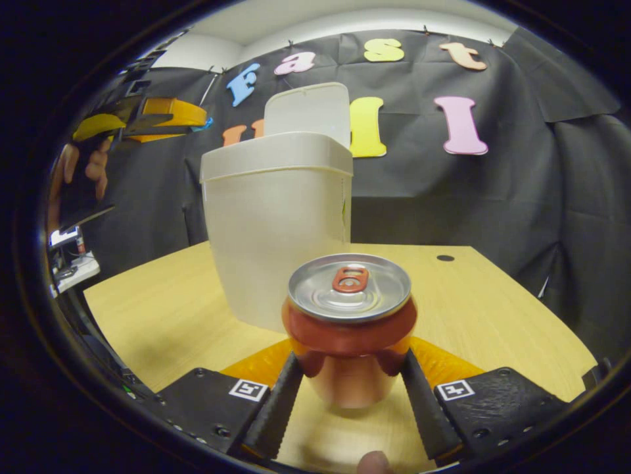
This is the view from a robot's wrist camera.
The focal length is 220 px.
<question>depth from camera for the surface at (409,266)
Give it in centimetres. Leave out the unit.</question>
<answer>49.4</answer>
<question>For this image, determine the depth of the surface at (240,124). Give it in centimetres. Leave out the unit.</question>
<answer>89.8</answer>
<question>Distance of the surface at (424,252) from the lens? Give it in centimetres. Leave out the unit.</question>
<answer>59.0</answer>
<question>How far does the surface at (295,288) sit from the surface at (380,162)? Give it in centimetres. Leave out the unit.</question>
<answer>71.9</answer>
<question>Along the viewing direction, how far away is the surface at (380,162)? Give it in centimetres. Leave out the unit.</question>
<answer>68.4</answer>
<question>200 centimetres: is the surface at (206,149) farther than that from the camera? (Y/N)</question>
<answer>N</answer>
